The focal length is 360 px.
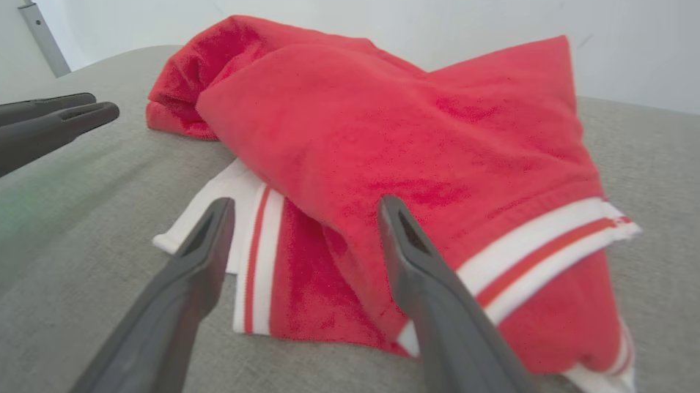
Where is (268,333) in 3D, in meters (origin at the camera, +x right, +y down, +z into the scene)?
(-0.031, 0.052, 0.138)

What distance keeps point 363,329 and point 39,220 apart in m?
0.185

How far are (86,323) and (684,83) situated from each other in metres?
0.543

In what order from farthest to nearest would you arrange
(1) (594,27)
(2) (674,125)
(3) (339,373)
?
(1) (594,27), (2) (674,125), (3) (339,373)

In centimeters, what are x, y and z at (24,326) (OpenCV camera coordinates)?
(-14.4, 5.8, 14.7)

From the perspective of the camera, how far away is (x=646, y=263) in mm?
158

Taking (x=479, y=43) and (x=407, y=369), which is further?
(x=479, y=43)

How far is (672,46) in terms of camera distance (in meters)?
0.366

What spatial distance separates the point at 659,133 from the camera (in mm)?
230

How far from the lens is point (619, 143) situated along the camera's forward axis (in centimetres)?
22.0

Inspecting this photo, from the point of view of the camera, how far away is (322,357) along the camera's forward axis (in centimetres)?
13.4

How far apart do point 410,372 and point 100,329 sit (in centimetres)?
12.5

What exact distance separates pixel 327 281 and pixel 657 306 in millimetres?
126

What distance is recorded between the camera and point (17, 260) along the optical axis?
0.169 m

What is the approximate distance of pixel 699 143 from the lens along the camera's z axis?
0.736 feet

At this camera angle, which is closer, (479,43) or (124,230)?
(124,230)

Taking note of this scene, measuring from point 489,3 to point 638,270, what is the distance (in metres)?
0.376

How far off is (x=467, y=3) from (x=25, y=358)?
0.507 metres

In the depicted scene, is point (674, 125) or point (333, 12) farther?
point (333, 12)

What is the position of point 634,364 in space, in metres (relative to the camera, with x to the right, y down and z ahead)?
(0.096, 0.057, 0.131)

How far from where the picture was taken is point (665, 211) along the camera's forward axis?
17.9 centimetres

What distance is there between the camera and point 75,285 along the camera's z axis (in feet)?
0.517

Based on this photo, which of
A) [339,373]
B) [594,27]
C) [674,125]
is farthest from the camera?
[594,27]
